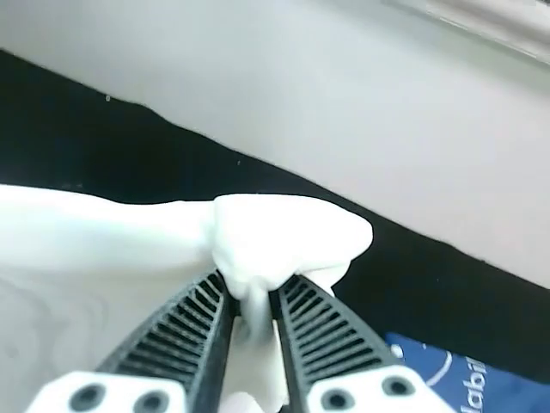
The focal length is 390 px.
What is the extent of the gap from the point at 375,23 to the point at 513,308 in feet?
1.12

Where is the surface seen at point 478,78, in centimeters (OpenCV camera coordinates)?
(20.3, -13.5, 40.9)

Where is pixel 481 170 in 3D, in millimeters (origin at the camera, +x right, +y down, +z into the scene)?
(232, -42, 459)

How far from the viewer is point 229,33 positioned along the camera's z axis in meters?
0.44

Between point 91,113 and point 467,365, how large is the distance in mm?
510

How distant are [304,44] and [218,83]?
115 mm

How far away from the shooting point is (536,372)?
0.39 m

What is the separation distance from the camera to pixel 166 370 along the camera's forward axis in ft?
0.28

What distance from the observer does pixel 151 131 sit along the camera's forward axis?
1.595ft

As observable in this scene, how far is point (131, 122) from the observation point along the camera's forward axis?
48.8cm

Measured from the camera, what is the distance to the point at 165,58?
18.53 inches

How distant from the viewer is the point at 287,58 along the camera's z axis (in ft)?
1.44

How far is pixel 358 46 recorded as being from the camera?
0.42 m

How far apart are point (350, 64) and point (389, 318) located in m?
0.28

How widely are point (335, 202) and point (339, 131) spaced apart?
0.286 feet

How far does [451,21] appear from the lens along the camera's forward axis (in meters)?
0.39

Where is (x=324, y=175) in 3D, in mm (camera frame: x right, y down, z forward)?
(51, -41, 499)

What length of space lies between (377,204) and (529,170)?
6.89 inches
